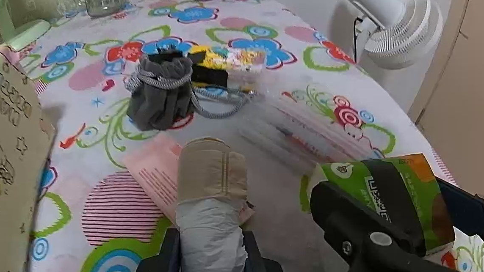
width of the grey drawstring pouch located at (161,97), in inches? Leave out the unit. 2
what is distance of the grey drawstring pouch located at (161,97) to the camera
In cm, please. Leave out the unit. 18
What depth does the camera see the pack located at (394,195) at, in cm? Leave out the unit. 9
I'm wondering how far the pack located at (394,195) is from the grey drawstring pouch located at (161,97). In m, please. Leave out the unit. 0.16
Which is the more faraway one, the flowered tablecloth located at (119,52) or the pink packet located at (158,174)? flowered tablecloth
